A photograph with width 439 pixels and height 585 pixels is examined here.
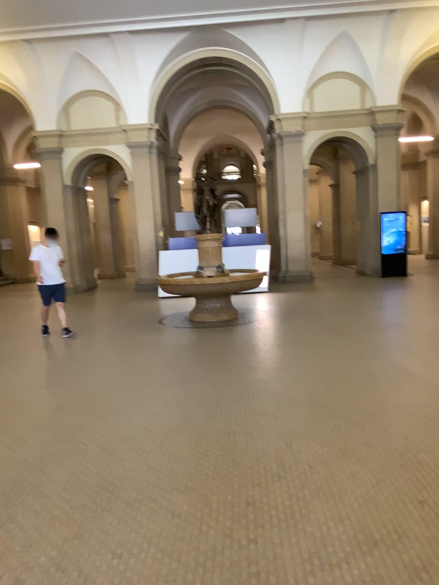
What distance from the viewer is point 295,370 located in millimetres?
4949

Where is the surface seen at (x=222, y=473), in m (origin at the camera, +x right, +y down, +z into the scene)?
(0.01, 1.11, 2.96)

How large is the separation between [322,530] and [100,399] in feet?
8.52

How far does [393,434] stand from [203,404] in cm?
156

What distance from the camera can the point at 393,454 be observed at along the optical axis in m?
3.06

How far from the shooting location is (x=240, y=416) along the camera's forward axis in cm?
387

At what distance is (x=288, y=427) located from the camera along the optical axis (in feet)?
11.8

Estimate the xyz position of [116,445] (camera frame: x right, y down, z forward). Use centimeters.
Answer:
(-73, 110, 344)

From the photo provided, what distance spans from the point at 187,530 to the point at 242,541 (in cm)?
29

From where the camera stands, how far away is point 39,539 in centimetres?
242

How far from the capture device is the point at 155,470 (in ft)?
9.98

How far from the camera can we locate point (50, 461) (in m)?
3.26

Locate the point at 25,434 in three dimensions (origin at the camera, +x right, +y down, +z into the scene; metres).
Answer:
(-1.51, 1.11, 3.76)

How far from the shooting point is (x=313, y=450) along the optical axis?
319cm

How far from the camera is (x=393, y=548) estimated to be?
2.20m
